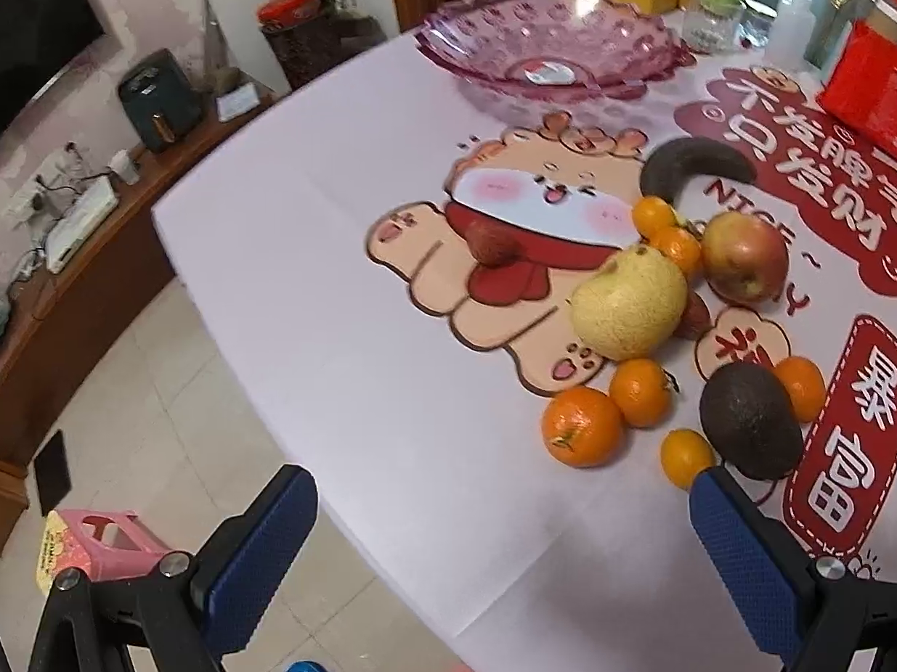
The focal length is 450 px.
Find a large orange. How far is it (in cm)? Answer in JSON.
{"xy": [579, 420], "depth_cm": 23.1}
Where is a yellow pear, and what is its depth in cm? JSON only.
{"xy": [628, 308], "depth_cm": 23.3}
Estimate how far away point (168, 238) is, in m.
0.362
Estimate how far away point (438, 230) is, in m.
0.336
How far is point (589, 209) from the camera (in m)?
0.340
